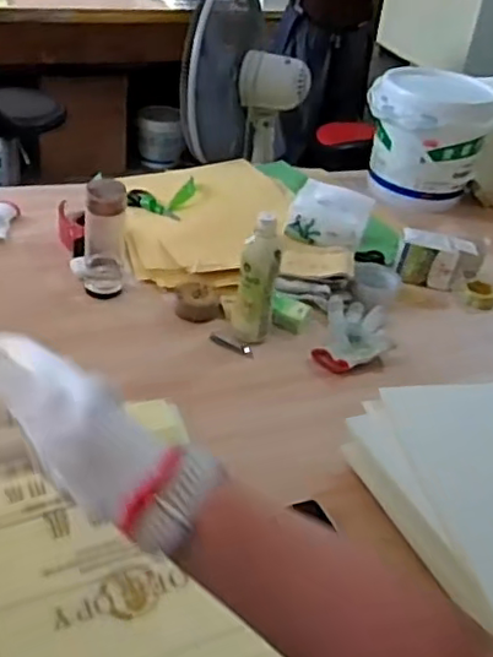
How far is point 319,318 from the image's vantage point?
48.15 inches

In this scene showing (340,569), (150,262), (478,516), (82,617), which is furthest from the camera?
(150,262)

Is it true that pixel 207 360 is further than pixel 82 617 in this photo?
Yes

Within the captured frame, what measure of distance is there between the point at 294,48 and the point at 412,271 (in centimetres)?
146.5

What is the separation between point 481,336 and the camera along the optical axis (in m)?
1.35

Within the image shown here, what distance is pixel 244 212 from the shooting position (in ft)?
4.63

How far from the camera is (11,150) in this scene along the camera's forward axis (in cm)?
210.0

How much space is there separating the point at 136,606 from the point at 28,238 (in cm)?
75.2

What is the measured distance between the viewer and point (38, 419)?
0.38 m

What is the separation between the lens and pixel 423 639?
15.57 inches

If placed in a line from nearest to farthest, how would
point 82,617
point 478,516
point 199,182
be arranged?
point 82,617
point 478,516
point 199,182

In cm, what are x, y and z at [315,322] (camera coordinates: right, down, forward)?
(11.1, -1.1, 121.2)

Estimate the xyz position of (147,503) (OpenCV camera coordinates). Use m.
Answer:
(-0.052, 0.091, 0.389)

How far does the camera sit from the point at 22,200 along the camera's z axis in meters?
1.33

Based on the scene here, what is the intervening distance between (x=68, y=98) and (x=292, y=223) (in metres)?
1.73

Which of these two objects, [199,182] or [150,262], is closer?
[150,262]

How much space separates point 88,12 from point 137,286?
1651 millimetres

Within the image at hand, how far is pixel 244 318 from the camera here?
112.6cm

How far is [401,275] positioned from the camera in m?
1.38

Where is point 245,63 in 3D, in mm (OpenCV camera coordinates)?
(-1, -586, 1583)

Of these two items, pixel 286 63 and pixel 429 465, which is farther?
pixel 286 63

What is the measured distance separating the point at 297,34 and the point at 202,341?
1.71 metres

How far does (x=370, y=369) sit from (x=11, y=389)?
83.3 centimetres
